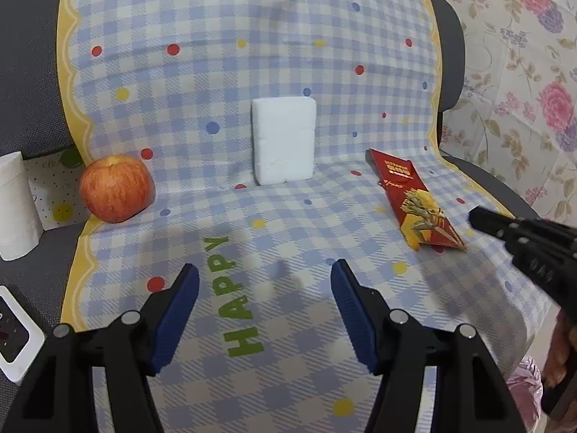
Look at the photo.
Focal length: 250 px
Measured along its longest side, the white foam block is about 3.9 inches.
A straight line from the white foam block at 284,123 to the red snack packet at 424,223 would be 7.3 inches long.
The red snack packet appears at a camera distance of 9.0 inches.
